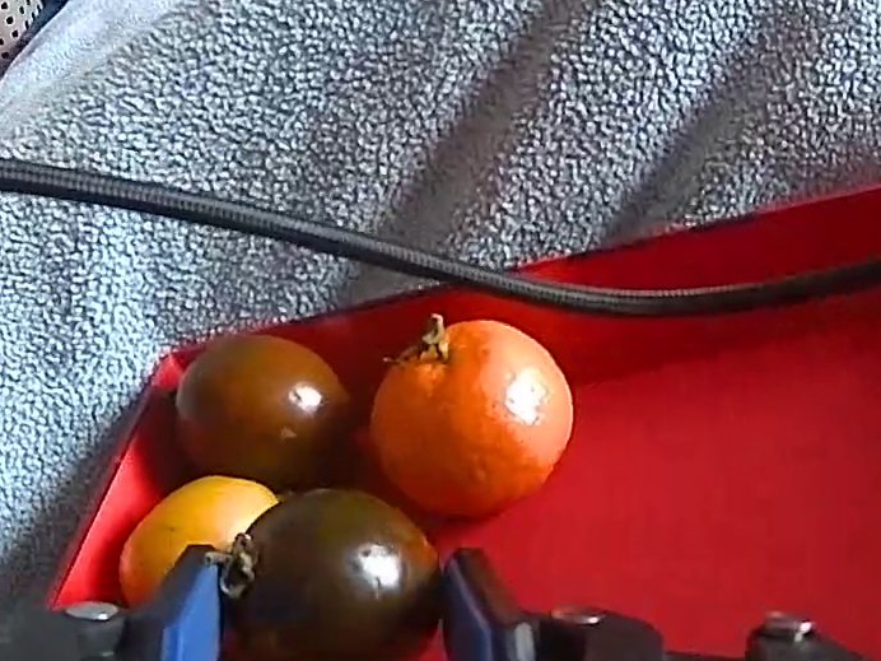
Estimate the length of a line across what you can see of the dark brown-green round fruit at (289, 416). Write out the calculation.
Actual span ≈ 4.0 cm
Edges: (177, 391), (351, 430)
Span in the image = √((351 − 177)² + (430 − 391)²) = 178 px
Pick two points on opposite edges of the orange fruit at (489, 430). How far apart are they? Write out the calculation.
Actual span ≈ 3.9 cm
Edges: (390, 369), (551, 468)
Span in the image = √((551 − 390)² + (468 − 369)²) = 189 px
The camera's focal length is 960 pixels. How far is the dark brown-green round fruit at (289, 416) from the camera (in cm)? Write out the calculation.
Distance from the camera = focal length × actual span ÷ span in the image = 960 × 4.0 ÷ 178 = 21.6 cm
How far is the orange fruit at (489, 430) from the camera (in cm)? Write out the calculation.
Distance from the camera = focal length × actual span ÷ span in the image = 960 × 3.9 ÷ 189 = 19.8 cm
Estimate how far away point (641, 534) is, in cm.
18.0
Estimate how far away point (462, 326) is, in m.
0.199
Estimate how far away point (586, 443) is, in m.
0.202
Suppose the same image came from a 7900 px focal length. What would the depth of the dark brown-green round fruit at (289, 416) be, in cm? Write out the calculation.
Distance from the camera = focal length × actual span ÷ span in the image = 7900 × 4.0 ÷ 178 = 177.5 cm
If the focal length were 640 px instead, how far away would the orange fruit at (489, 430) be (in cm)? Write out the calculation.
Distance from the camera = focal length × actual span ÷ span in the image = 640 × 3.9 ÷ 189 = 13.2 cm
